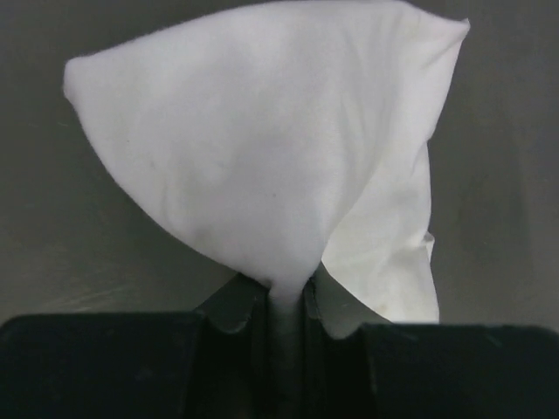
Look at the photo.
The real-world distance between the spot at pixel (x=501, y=286) and the spot at pixel (x=217, y=309) is approximately three hundred nine millimetres.
The spot at pixel (x=171, y=294) sits deeper in the scene than the spot at pixel (x=300, y=393), by one hundred thirty-two millimetres.
The camera's distance to the spot at pixel (x=155, y=29) comes out to two hundred five millimetres.
The estimated depth of the spot at pixel (x=540, y=182) from the camera is two hundred ninety-six millimetres.
Of the spot at pixel (x=501, y=286) and the spot at pixel (x=38, y=289), the lower depth value goes to the spot at pixel (x=38, y=289).
From where the picture was taken, the spot at pixel (x=217, y=309) is about seventy-nine millimetres away.
The Euclidean distance from the spot at pixel (x=540, y=182) to the spot at pixel (x=155, y=29) measures three hundred twenty-eight millimetres.
